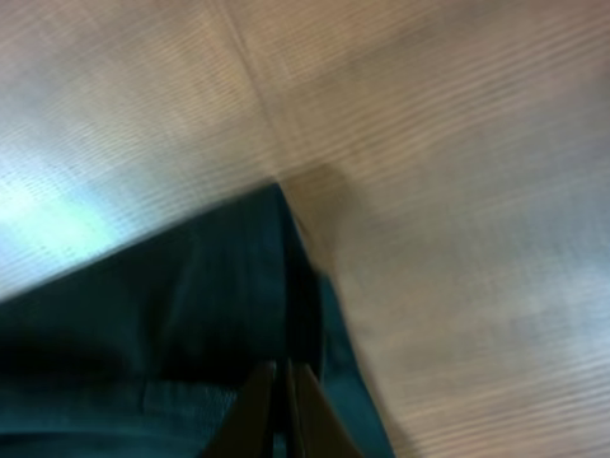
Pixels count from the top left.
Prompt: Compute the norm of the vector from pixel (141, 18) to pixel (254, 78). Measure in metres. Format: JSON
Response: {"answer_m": 0.059}

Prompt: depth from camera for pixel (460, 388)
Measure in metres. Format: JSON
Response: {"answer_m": 0.205}

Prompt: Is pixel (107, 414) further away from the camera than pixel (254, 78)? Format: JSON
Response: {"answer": true}

